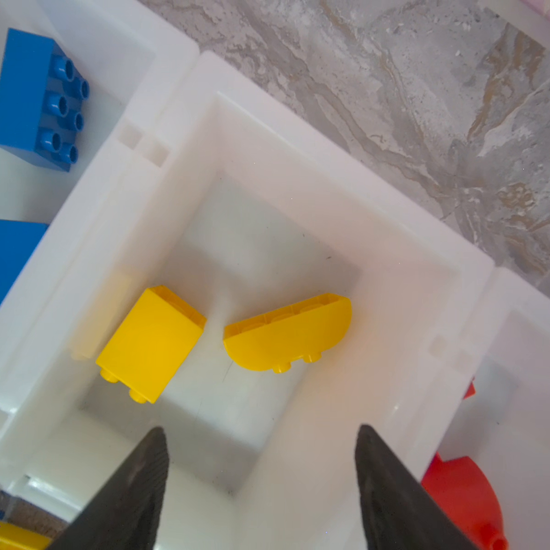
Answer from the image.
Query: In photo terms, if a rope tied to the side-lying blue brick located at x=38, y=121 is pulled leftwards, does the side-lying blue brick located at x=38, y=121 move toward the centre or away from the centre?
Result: away from the centre
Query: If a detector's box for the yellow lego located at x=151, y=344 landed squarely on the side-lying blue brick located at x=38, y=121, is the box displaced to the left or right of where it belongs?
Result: left
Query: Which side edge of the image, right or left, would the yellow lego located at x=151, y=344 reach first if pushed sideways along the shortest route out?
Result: left
